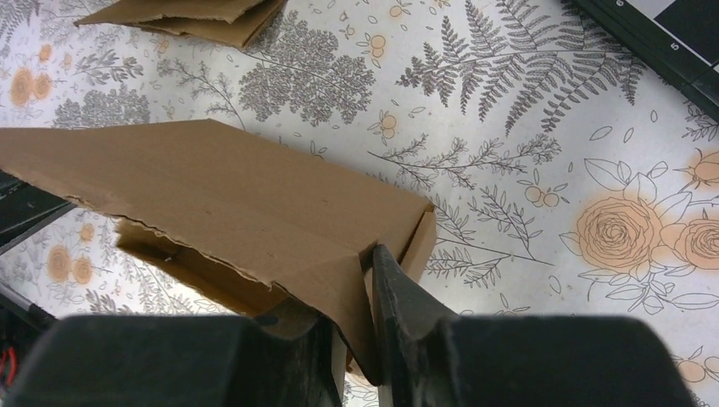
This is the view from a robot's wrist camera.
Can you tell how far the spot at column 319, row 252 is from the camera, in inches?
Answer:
The depth is 4.8 inches.
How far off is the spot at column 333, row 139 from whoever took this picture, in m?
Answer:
Approximately 0.272 meters.
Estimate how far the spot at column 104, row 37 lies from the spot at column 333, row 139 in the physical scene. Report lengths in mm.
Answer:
Looks like 295 millimeters.
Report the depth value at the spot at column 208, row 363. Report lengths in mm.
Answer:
The spot at column 208, row 363 sits about 31 millimeters away.
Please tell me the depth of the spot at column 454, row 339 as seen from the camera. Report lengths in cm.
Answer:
Somewhere near 3.2 centimeters.
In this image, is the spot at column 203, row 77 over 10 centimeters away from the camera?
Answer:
Yes
